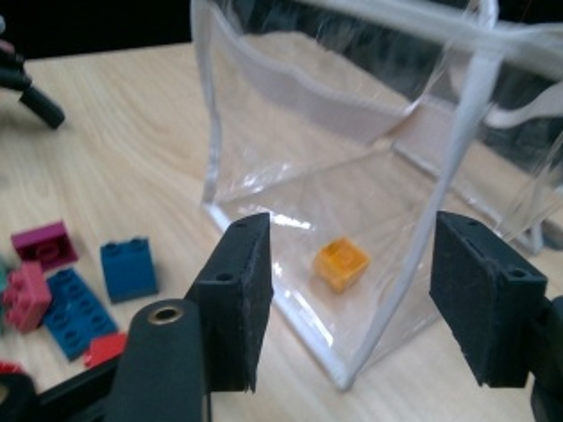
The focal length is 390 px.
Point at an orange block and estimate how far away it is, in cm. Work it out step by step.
Position in the image: (342, 261)
Endpoints: (325, 247), (356, 279)
Size in pixels = √((356 − 325)² + (279 − 247)²) = 45 px
Real size ≈ 3.4 cm
Depth = focal length × real size ÷ size in pixels = 390 × 3.4 ÷ 45 = 29.5 cm
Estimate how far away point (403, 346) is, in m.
0.282
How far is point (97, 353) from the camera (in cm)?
21.3
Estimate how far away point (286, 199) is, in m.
0.375
